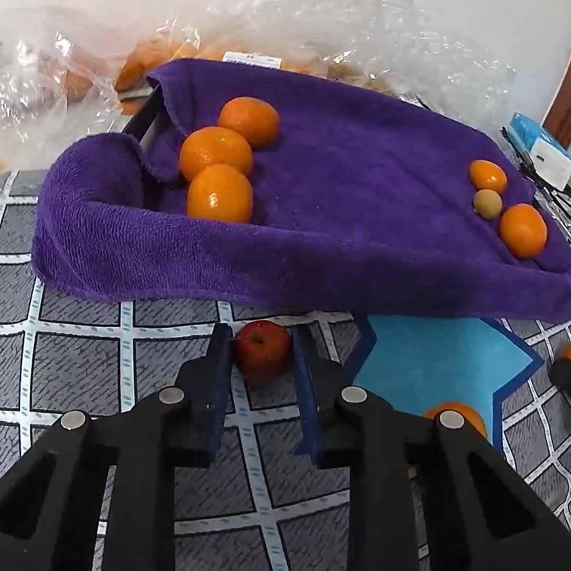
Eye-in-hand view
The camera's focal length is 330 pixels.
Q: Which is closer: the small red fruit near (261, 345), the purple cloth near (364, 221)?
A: The small red fruit is nearer.
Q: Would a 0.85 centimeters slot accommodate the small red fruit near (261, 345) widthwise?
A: No
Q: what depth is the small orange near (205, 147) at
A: It's 6 inches away.
